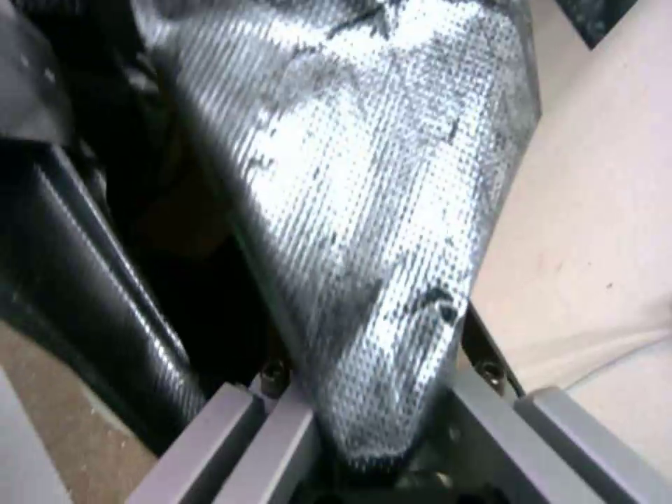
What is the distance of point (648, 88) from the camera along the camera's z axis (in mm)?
392

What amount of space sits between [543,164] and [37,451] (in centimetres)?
63.1

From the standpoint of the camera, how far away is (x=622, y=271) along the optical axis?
470 mm

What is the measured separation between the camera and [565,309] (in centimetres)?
53.3

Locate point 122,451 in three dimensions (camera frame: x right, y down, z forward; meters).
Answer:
(-0.212, 0.147, 0.333)

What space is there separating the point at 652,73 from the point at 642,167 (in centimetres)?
8.3

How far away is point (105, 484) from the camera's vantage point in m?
0.32

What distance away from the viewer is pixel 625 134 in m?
0.42

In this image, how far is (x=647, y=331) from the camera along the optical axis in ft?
1.57

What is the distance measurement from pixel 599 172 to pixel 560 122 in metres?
0.07

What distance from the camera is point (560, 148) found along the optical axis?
1.516ft

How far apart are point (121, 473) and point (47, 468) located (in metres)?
0.06

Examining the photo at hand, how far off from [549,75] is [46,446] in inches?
24.86

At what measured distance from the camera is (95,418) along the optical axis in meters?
0.33

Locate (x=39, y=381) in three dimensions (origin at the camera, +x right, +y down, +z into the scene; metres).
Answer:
(-0.280, 0.090, 0.317)

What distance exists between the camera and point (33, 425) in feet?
1.01

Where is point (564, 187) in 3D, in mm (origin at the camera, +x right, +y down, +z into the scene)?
(318, -69, 475)

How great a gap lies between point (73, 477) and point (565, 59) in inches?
25.03
